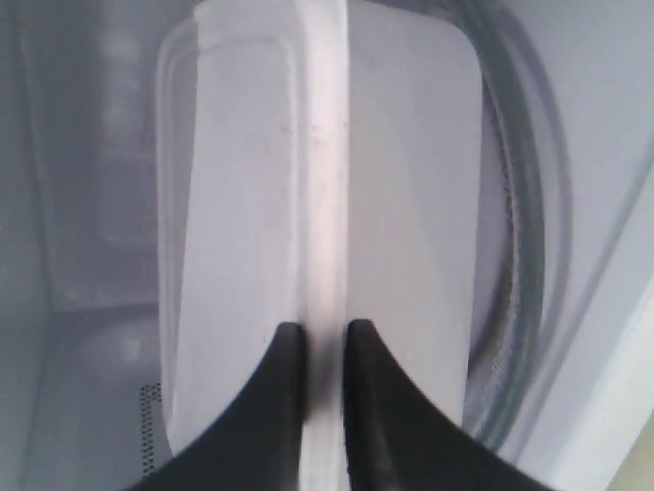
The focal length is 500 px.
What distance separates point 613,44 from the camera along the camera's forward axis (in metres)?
0.128

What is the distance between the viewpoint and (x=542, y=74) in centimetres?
15.3

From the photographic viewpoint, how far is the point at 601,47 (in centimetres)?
13.2

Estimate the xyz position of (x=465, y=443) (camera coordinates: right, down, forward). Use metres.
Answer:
(0.019, 0.030, 0.069)

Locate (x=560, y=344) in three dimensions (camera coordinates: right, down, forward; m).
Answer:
(0.069, 0.035, 0.148)

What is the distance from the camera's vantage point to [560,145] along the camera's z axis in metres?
0.147

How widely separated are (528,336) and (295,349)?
95 millimetres

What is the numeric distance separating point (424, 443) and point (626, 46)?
0.110 metres

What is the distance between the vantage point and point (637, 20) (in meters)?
0.121

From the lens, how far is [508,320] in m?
0.171

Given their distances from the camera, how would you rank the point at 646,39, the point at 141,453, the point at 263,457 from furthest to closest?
the point at 141,453
the point at 646,39
the point at 263,457

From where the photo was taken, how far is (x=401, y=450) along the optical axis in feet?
0.220

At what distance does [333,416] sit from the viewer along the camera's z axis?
10.1 cm

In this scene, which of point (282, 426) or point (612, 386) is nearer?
point (282, 426)

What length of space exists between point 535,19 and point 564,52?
0.017m

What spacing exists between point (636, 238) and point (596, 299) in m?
0.021

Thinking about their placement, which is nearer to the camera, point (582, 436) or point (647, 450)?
point (582, 436)

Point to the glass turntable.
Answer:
[511, 308]
